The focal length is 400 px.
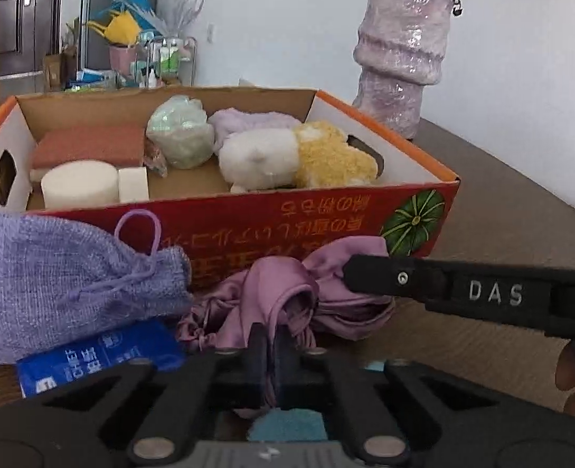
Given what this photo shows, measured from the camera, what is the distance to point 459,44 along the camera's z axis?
64.1cm

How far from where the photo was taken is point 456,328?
241 millimetres

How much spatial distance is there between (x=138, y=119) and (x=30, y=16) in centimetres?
441.4

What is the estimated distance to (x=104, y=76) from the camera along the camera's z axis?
239.0 centimetres

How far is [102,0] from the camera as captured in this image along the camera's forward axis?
2200mm

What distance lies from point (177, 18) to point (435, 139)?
203.9 centimetres

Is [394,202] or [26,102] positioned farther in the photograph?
[26,102]

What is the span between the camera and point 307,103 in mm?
432

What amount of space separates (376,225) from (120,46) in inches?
99.56

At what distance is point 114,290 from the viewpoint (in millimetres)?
150

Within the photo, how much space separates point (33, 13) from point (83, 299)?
4649mm

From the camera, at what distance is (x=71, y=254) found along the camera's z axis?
13.7 cm

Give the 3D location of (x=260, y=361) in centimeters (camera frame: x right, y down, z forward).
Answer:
(-0.7, 3.3, 9.8)

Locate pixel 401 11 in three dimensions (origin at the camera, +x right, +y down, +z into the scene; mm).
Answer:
(157, -300, 461)

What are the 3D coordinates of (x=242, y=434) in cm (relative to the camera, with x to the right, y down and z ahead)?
(-1.8, 8.4, 14.9)

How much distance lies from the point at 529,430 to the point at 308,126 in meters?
0.319

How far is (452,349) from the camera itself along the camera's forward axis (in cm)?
22.4

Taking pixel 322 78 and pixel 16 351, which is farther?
pixel 322 78

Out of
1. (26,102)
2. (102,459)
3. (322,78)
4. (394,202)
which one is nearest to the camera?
(102,459)

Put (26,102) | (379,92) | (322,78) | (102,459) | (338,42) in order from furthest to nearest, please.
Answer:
(322,78), (338,42), (379,92), (26,102), (102,459)

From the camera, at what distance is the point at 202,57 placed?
1.772 m

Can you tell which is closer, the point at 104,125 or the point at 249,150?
the point at 249,150

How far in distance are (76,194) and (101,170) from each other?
3.7cm
